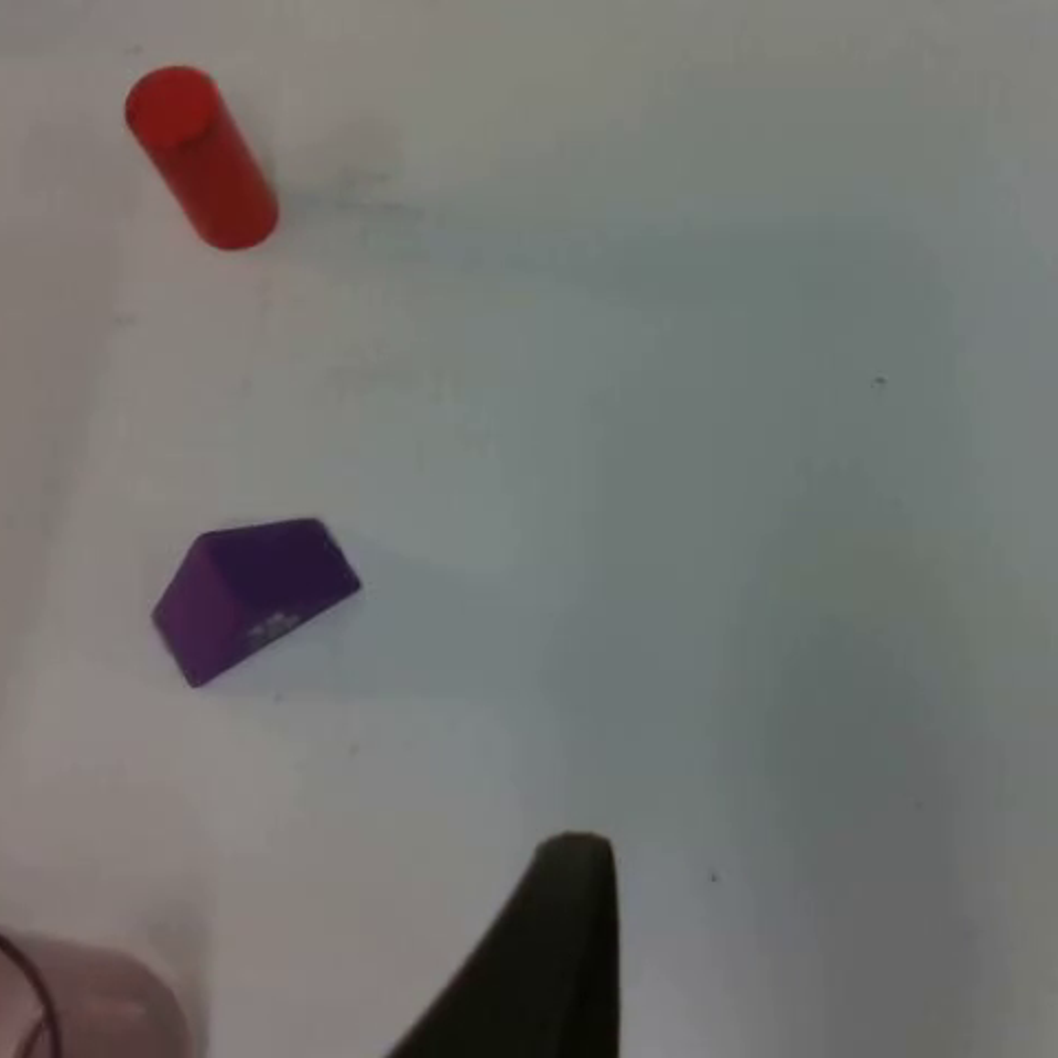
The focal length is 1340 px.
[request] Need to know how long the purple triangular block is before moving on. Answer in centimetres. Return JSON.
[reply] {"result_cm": 5.8}
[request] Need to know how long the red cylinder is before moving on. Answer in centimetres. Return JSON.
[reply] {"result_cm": 6.3}
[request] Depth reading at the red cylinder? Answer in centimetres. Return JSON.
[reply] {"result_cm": 41.0}
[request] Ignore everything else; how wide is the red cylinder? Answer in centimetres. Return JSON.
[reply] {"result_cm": 2.8}
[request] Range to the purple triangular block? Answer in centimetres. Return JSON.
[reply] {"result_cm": 39.2}
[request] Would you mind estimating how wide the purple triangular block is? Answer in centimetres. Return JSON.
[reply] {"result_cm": 3.7}
